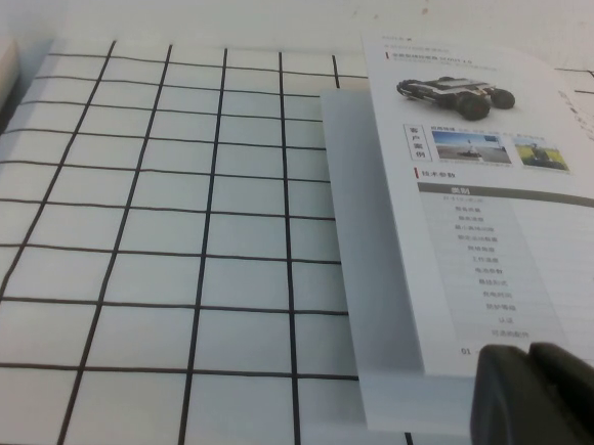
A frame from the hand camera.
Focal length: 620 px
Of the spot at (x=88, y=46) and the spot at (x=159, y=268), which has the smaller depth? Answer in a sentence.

Pretty sure it's the spot at (x=159, y=268).

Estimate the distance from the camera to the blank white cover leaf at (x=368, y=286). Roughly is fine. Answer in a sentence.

The blank white cover leaf at (x=368, y=286) sits about 339 mm away.

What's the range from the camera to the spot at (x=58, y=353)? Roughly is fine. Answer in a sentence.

Its depth is about 291 mm.

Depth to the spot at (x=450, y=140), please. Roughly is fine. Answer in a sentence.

The depth is 342 mm.

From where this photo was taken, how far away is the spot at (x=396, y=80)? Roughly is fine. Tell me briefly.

Looks like 390 mm.

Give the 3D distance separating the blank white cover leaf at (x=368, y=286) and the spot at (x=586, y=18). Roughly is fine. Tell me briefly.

approx 382 mm

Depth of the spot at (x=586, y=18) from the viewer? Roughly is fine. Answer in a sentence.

It's about 565 mm away.

